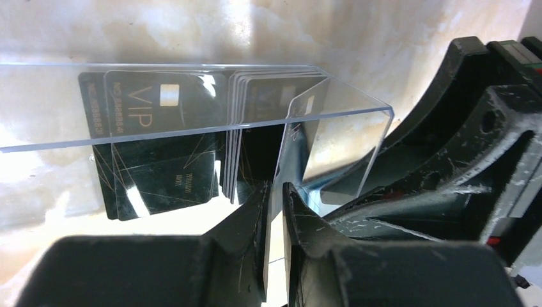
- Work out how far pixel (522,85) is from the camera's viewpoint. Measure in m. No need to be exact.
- 0.10 m
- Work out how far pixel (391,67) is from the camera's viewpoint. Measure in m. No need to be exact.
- 0.20 m
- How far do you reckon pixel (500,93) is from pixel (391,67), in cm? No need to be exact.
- 12 cm
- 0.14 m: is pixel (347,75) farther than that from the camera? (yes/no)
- Yes
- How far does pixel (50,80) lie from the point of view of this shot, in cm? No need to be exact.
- 12 cm
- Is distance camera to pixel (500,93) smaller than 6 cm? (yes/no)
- No
